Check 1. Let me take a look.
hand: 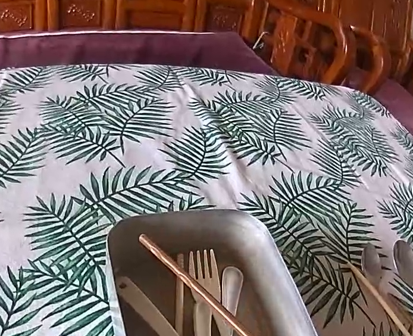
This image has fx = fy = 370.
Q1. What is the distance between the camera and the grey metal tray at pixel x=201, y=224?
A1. Estimated at 278 mm.

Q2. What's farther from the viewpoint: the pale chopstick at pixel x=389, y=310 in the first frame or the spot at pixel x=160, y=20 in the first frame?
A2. I'd go with the spot at pixel x=160, y=20 in the first frame.

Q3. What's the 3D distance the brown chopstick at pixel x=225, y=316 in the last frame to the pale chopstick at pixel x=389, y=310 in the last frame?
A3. Straight line: 183 mm.

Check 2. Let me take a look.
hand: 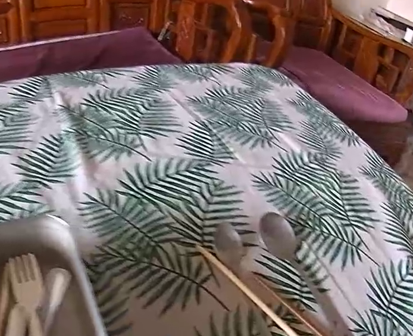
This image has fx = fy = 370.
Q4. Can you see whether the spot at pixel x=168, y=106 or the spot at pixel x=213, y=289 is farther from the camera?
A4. Farther: the spot at pixel x=168, y=106

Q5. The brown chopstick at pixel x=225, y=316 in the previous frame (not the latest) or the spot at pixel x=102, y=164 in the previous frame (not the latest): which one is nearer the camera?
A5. The brown chopstick at pixel x=225, y=316 in the previous frame (not the latest) is the nearer one.

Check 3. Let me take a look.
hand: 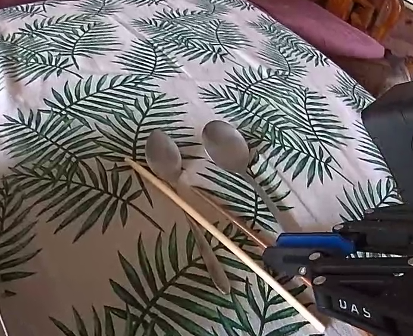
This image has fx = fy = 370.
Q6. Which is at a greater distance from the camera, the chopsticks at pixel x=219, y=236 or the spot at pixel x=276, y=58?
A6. Looks like the spot at pixel x=276, y=58.

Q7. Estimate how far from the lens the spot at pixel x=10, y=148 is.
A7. I'd say 277 mm.

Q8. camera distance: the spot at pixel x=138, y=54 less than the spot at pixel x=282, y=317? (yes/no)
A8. No.

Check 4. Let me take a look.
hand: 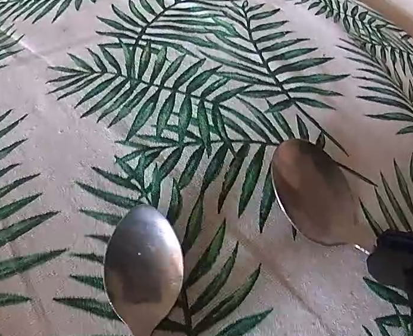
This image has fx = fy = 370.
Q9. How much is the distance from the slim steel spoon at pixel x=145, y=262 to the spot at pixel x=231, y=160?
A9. Around 66 mm.

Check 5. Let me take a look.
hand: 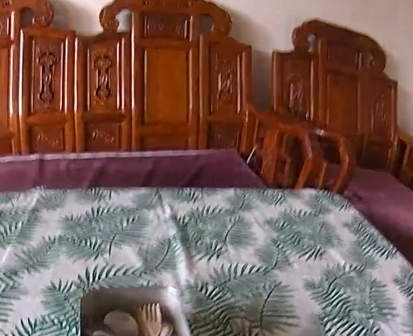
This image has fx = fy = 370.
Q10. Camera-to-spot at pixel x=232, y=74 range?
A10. It's about 1504 mm away.

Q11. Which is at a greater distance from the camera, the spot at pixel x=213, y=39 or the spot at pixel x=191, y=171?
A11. The spot at pixel x=213, y=39 is farther.

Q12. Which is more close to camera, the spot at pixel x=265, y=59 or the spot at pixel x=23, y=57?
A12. The spot at pixel x=23, y=57, by the look of it.

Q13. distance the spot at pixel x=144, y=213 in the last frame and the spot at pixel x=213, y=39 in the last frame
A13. About 979 mm.

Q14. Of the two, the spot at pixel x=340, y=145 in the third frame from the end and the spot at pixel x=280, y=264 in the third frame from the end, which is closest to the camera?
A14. It looks like the spot at pixel x=280, y=264 in the third frame from the end is nearer.

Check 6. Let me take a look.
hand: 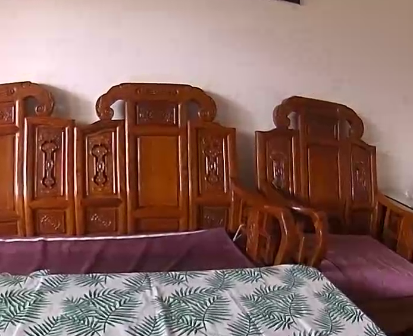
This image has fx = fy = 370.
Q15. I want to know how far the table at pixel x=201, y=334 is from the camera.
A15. Roughly 667 mm from the viewpoint.

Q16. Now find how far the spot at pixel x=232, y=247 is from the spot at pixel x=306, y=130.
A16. Somewhere around 722 mm.

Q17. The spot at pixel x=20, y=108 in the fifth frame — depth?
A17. Roughly 1307 mm from the viewpoint.

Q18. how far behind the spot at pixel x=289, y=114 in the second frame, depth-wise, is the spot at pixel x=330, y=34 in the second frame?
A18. Something like 915 mm.

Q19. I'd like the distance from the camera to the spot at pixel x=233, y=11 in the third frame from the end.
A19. About 258 mm.

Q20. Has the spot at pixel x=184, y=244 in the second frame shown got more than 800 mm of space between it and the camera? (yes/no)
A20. No.

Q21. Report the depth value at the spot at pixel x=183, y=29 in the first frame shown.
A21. 1229 mm, roughly.

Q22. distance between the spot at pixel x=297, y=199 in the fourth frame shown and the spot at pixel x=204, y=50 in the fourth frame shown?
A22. Around 118 mm, point to point.

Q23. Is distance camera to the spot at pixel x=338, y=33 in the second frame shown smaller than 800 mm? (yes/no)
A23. No.

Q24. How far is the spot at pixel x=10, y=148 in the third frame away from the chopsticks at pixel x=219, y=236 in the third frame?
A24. About 186 mm.

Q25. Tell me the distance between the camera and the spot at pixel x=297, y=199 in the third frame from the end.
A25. I'd say 150 mm.

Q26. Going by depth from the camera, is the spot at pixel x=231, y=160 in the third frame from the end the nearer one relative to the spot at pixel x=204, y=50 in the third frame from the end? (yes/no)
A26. Yes.

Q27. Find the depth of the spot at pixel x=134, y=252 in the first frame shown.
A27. Depth: 266 mm.

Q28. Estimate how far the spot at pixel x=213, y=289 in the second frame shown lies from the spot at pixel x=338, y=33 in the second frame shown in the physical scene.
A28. Just about 1553 mm.

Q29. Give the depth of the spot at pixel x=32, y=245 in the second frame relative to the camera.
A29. Around 270 mm.

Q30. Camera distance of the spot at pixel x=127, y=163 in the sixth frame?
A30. Looks like 1545 mm.

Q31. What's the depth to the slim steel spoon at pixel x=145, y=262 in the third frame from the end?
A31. Looks like 132 mm.

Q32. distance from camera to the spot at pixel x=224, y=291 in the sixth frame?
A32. It's 854 mm away.

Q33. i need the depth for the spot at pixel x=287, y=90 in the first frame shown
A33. The depth is 670 mm.

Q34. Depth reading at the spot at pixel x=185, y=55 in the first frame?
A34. Roughly 1012 mm.

